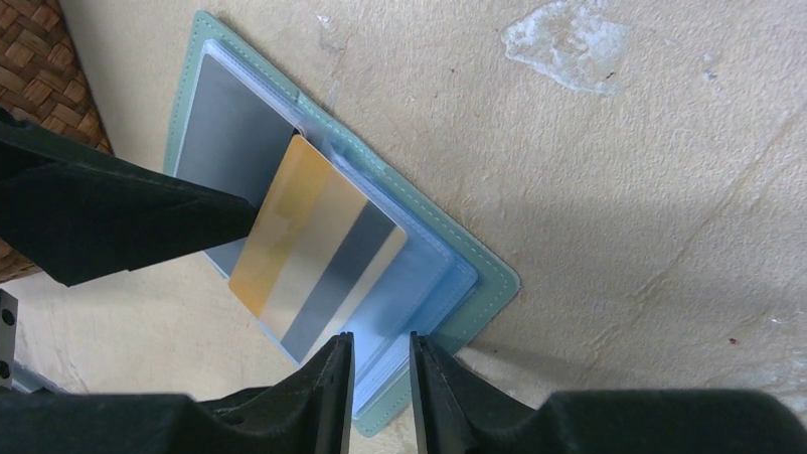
[request] If air were blown at the woven basket @ (17, 65) from the photo's middle outward, which way would the woven basket @ (17, 65) be pushed, left or right?
[reply] left
[request] Sliding the camera sideways to centre the woven basket @ (17, 65), which way should it move, right or left?
[reply] left
